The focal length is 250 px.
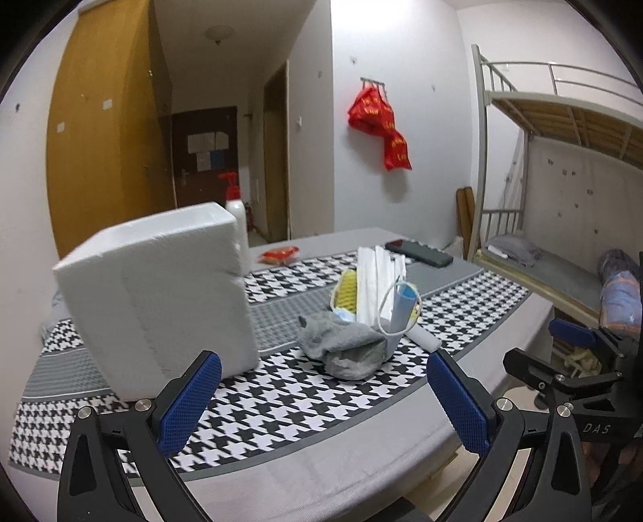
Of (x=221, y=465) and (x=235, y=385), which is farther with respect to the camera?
(x=235, y=385)

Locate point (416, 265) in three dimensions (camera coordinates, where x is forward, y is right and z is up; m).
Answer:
(0.508, 0.200, 0.031)

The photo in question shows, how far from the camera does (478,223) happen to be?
1.27 metres

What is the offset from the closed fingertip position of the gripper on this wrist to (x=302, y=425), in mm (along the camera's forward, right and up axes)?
(60, -19, -93)

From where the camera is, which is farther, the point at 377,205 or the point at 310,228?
the point at 310,228

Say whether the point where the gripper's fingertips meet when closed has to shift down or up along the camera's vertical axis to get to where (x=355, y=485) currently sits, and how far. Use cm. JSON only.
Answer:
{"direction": "down", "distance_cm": 11.9}

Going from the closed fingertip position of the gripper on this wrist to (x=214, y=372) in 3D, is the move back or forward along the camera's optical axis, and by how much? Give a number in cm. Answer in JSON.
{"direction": "back", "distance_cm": 3.1}

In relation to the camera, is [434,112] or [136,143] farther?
[434,112]

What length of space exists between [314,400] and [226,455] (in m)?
0.10

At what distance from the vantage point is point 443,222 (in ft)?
6.79

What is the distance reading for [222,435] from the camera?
0.17 m

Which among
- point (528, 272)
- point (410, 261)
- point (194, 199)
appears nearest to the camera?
point (410, 261)

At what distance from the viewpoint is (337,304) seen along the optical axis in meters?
0.32

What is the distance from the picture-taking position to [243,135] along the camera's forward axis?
324.8 centimetres

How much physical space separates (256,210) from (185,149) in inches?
60.44

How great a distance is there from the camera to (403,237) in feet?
2.27

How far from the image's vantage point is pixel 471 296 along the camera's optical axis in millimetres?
381

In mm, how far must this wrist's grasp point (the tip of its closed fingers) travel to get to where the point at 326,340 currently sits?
122

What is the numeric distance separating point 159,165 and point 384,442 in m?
2.95

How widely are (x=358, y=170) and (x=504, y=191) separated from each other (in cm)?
150.8

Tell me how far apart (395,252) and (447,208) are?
1.85 metres

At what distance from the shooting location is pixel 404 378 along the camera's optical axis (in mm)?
236

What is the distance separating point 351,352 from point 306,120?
1854 millimetres

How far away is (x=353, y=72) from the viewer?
3.853 feet

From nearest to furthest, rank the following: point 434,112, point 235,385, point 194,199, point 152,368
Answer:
point 152,368 → point 235,385 → point 434,112 → point 194,199

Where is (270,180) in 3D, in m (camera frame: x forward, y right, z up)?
(2.718, -0.623, 1.174)

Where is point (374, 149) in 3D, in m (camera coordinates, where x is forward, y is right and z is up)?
(1.472, 0.344, 0.873)
